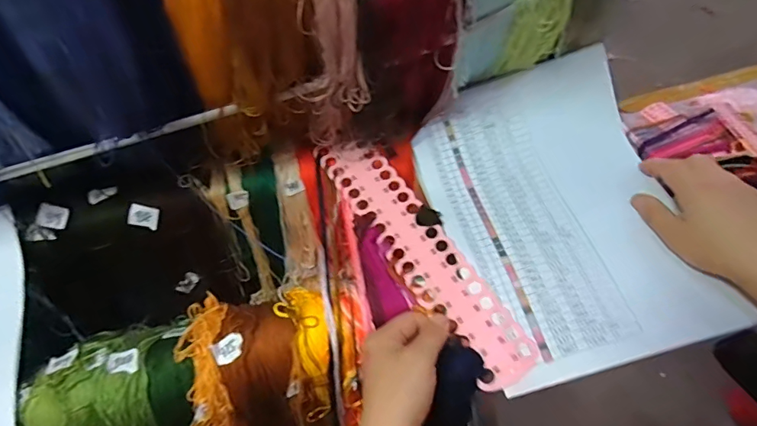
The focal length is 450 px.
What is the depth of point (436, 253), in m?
0.414
